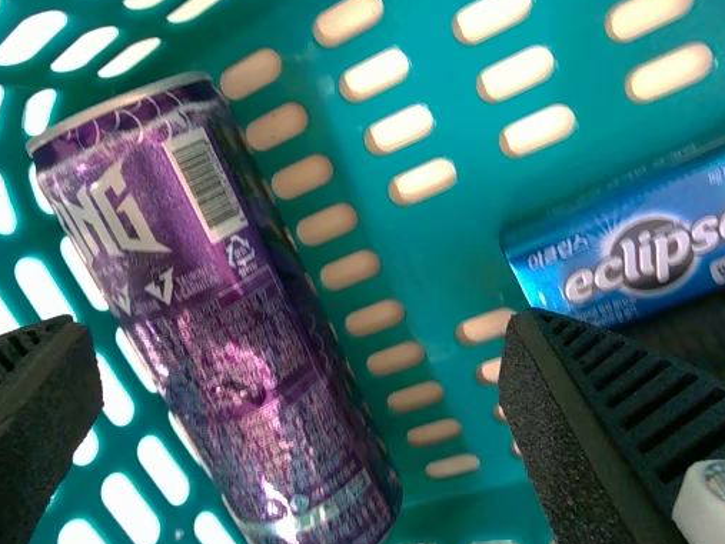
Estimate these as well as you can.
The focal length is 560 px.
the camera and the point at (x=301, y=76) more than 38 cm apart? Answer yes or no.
no
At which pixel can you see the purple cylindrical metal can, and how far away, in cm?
(x=219, y=326), 14.5 cm
